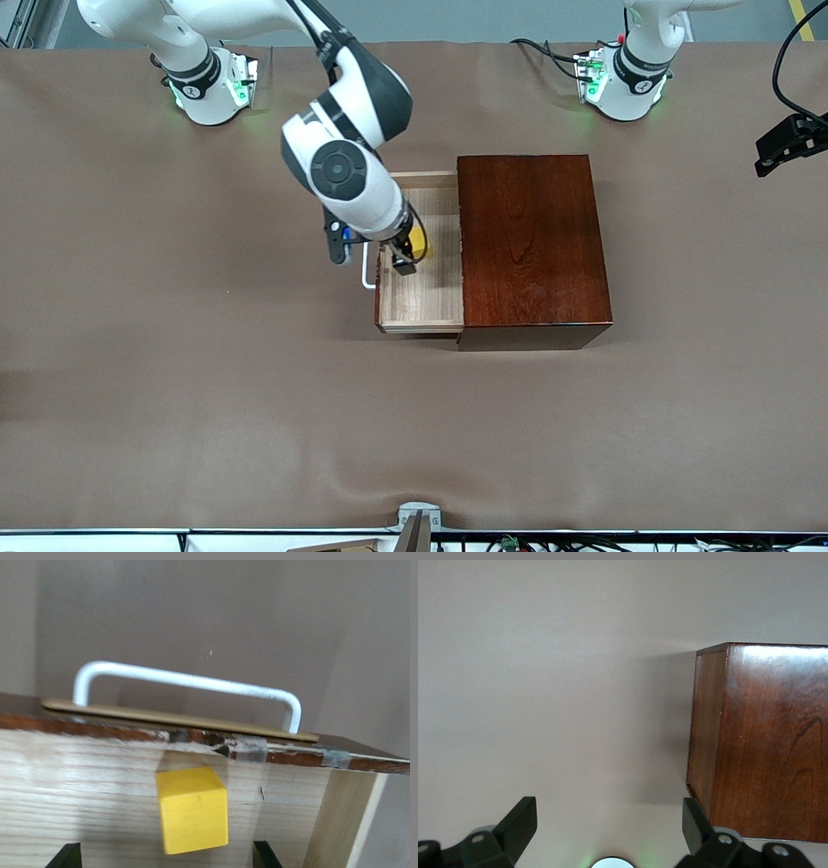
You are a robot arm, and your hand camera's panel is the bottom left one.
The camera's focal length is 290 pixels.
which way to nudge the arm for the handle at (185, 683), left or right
right
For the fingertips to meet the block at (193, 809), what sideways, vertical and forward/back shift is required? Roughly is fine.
right 2 cm, up 1 cm, forward 4 cm
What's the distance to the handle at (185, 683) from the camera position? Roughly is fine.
around 20 cm
